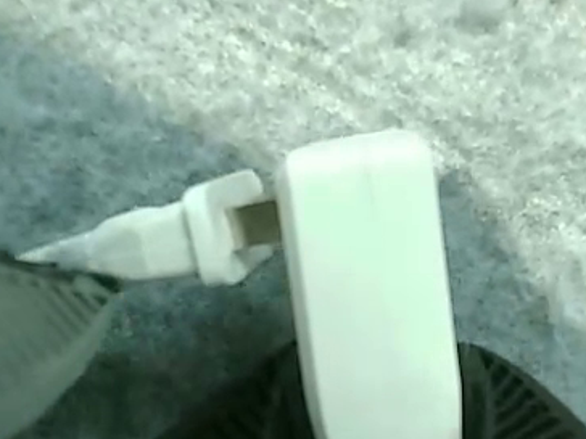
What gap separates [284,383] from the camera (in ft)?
0.333

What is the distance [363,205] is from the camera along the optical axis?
96mm

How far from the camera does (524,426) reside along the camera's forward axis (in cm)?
9.3

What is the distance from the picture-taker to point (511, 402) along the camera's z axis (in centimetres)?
9.7

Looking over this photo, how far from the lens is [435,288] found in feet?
0.323

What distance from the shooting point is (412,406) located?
3.86 inches

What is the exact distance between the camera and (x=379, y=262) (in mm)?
97

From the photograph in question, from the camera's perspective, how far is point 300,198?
94mm

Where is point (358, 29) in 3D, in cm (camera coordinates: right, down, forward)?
(1.4, -4.1, 15.2)

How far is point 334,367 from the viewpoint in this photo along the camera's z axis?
9.7cm
